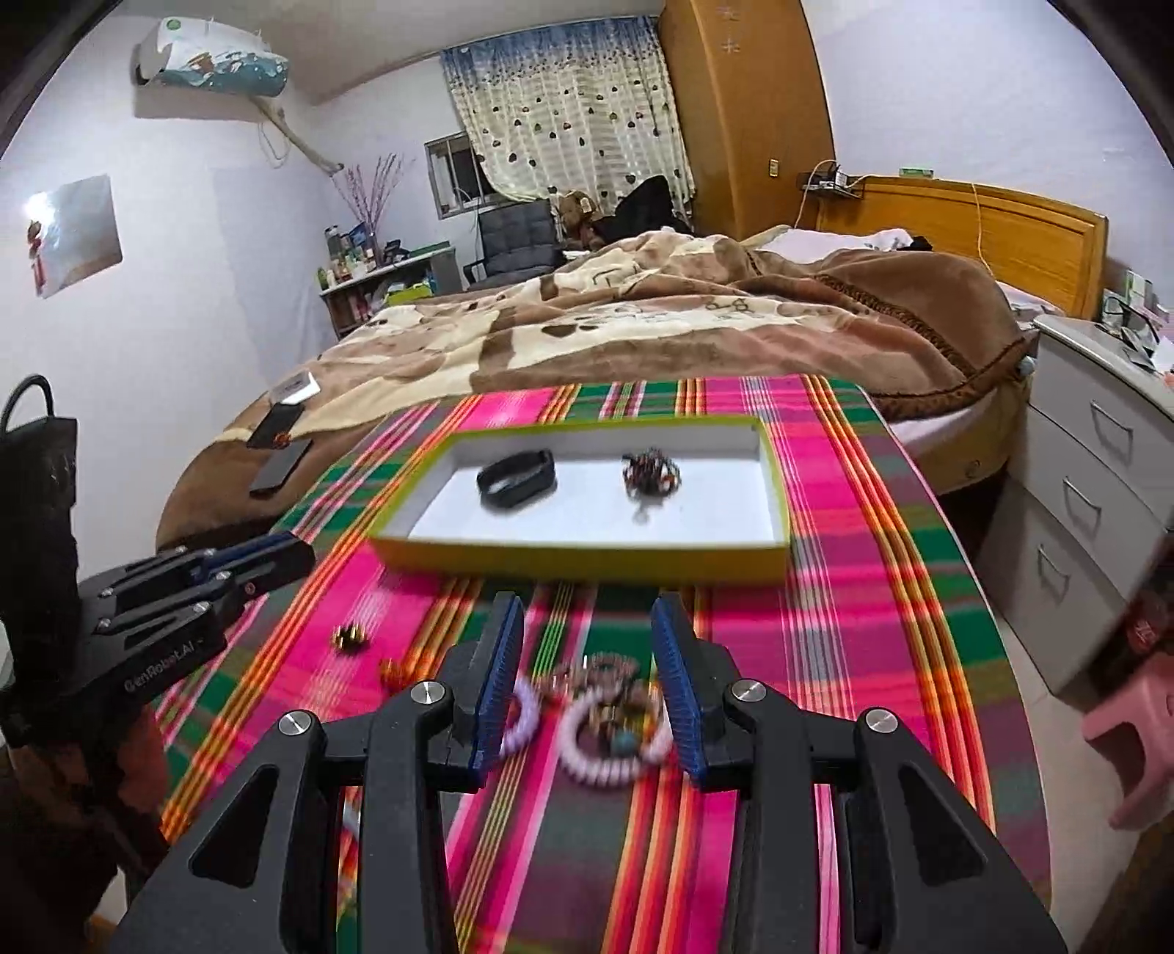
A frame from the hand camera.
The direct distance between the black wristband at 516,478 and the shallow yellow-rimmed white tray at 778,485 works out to 8.1 inches.
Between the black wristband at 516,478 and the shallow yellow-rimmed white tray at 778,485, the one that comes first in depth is the shallow yellow-rimmed white tray.
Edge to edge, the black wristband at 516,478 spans 2.6 inches.
